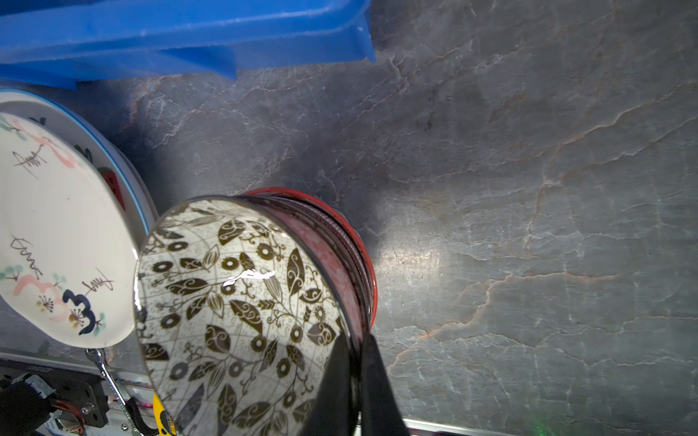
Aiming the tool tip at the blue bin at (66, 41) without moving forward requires 112 mm left and 99 mm up.
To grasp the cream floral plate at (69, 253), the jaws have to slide left.
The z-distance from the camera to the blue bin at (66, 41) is 97 mm.
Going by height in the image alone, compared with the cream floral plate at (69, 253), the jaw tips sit lower.
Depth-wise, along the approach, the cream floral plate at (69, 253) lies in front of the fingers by 126 mm.
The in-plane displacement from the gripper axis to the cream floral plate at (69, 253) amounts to 260 mm left and 48 mm down.
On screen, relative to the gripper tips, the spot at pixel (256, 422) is lower.
